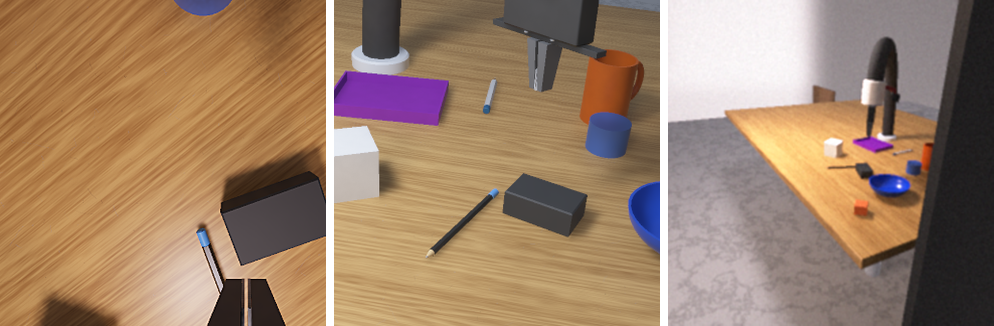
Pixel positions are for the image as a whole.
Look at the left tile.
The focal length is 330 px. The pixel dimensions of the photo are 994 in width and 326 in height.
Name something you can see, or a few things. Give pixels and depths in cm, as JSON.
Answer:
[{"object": "block", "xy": [277, 217], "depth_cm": 22.6}, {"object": "pencil", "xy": [218, 279], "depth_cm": 26.6}]

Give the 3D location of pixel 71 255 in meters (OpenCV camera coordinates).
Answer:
(-0.070, 0.077, 0.295)

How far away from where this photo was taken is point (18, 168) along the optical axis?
29.1cm

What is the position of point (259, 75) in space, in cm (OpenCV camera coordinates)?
(7.6, -6.8, 24.3)

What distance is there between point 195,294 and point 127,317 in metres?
0.063

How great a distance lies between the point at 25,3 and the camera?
0.270 metres

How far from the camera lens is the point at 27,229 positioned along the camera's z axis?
298mm

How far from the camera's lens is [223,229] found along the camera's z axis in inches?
10.48

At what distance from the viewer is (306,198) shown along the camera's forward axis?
0.220 metres

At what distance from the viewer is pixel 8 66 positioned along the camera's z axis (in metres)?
0.280

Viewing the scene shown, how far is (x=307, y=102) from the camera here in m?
0.238

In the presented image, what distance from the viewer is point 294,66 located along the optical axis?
0.775 ft
